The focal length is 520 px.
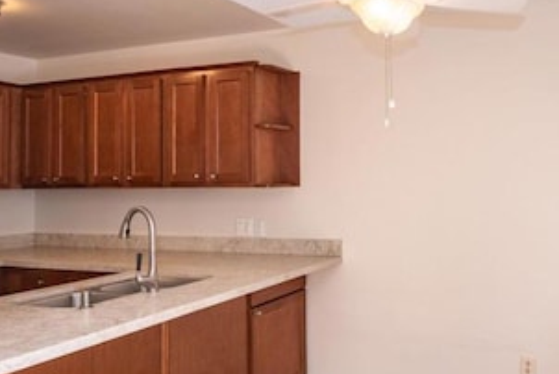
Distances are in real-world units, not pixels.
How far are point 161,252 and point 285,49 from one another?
1.72 meters

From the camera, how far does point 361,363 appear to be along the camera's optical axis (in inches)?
131

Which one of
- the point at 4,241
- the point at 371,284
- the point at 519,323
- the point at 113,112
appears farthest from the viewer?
the point at 4,241

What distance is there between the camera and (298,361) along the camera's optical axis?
339 cm

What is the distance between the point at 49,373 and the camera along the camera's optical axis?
1.99m

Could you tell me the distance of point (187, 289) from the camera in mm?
2622

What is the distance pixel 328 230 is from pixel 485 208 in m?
1.07

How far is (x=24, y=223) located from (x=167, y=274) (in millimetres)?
2308

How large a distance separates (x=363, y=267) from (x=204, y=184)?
1.17 meters

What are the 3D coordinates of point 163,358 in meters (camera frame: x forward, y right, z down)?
(2.39, -0.47, 0.74)

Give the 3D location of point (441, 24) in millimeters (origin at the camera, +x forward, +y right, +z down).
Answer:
(3066, 985, -978)

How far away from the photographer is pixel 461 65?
301 cm

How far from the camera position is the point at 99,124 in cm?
410

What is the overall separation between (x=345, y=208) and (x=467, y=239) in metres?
0.84

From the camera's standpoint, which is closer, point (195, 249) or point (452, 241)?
point (452, 241)

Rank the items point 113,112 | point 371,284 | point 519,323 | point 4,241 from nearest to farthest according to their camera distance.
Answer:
point 519,323 < point 371,284 < point 113,112 < point 4,241

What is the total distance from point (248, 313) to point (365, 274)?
0.83 meters

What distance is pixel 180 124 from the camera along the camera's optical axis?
3.71 meters

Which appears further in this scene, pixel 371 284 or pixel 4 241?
pixel 4 241

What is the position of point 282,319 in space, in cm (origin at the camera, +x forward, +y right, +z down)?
(321, 4, 80)

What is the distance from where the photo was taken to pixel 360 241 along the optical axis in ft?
11.1

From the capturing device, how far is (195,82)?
3.64 meters
